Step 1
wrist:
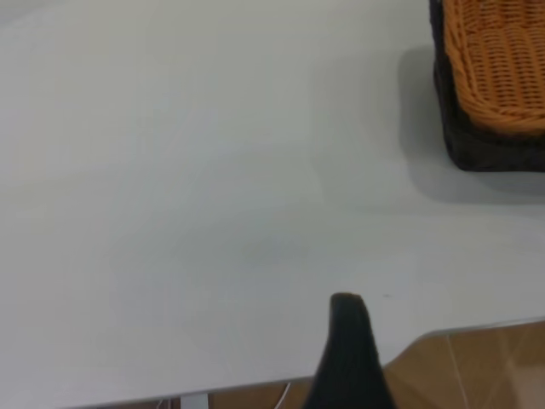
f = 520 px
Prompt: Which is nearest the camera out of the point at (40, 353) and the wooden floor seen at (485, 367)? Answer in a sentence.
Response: The point at (40, 353) is the nearer one.

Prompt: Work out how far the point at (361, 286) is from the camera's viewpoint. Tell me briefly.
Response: About 49.2 cm from the camera.

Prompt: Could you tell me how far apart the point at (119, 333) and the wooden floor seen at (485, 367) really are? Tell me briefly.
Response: 118.2 cm

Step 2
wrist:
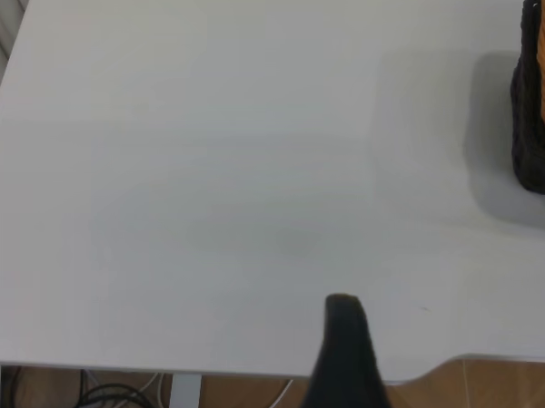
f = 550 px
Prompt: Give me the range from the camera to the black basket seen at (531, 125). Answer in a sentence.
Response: It's about 45.8 cm away.

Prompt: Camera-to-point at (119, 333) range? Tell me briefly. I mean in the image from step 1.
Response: 47.5 cm, roughly.

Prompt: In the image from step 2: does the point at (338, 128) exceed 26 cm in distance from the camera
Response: yes

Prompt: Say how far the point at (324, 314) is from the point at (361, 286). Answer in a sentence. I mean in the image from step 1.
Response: It's about 4.5 cm.

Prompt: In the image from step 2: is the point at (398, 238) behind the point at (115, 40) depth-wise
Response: no

